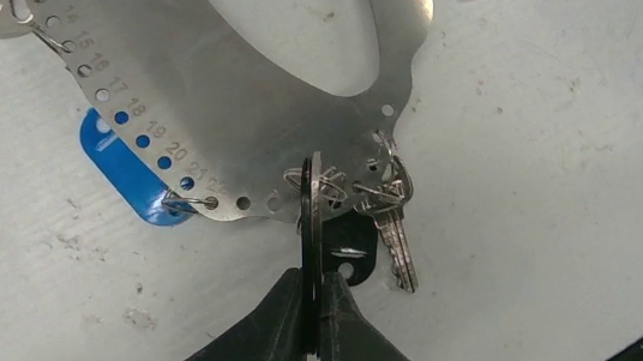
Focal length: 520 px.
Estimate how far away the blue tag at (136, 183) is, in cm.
17.1
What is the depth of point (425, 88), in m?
0.198
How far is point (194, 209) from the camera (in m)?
0.168
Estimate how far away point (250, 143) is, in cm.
16.6
